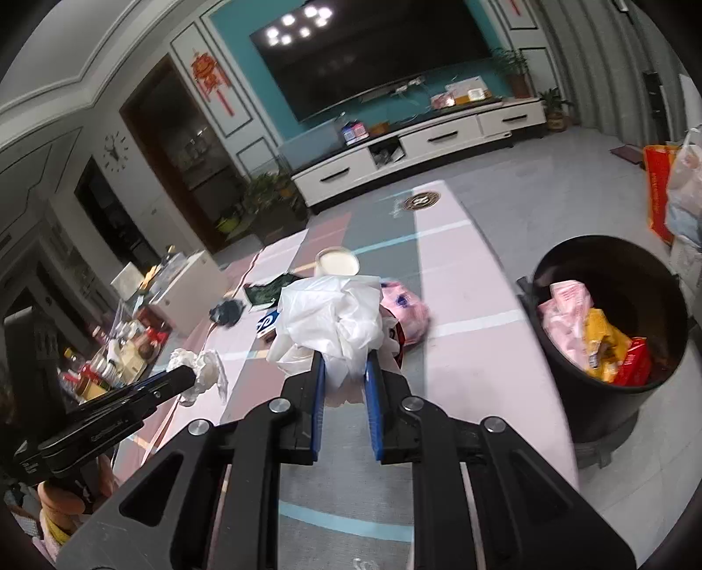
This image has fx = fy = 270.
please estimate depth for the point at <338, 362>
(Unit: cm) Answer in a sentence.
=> From the viewpoint of this photo, the point at <338, 362> is 11.0 centimetres away.
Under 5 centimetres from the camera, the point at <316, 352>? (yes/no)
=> No
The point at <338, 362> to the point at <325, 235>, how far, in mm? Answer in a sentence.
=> The distance of the point at <338, 362> from the point at <325, 235> is about 518 millimetres.
